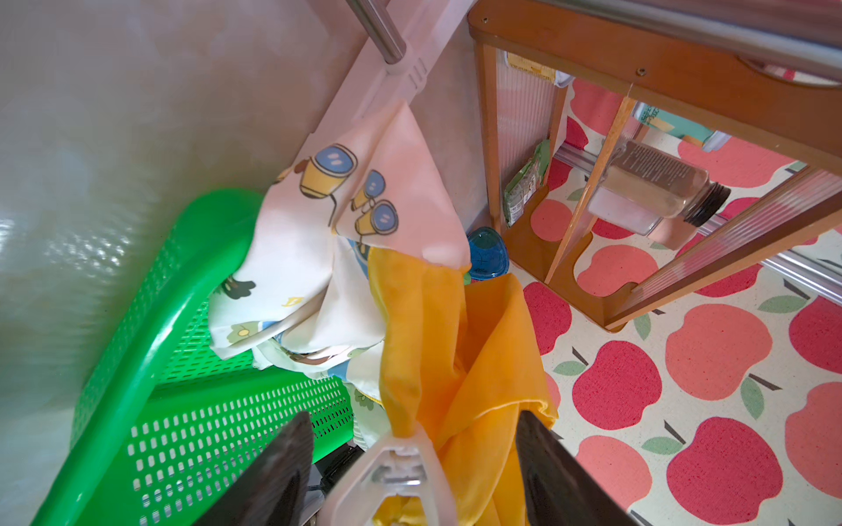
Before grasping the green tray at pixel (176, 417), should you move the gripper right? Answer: no
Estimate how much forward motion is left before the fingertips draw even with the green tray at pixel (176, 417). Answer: approx. 4.3 inches
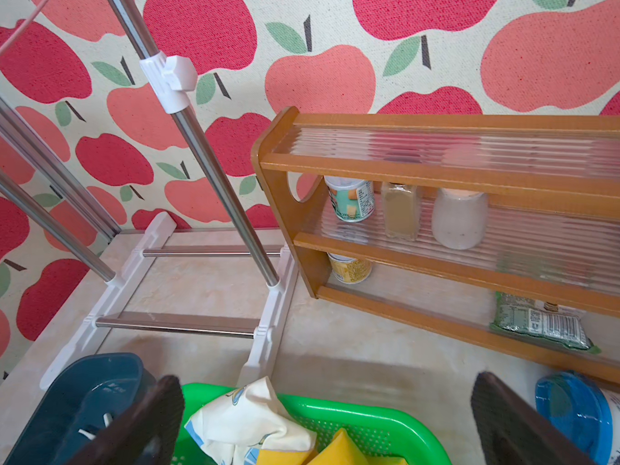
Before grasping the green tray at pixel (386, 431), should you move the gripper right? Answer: yes
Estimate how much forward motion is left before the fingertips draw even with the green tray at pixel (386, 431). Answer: approx. 5.6 inches
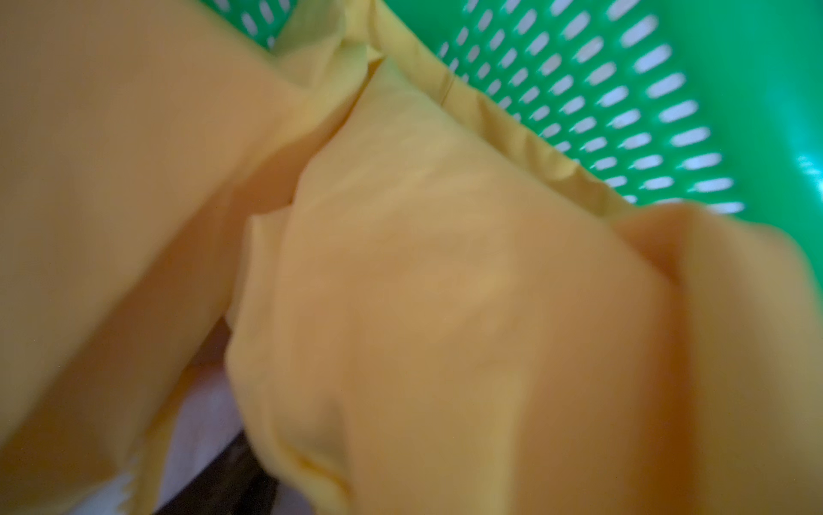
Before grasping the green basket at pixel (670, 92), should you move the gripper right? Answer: yes
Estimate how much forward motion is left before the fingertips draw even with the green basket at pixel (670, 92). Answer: approx. 0.8 inches
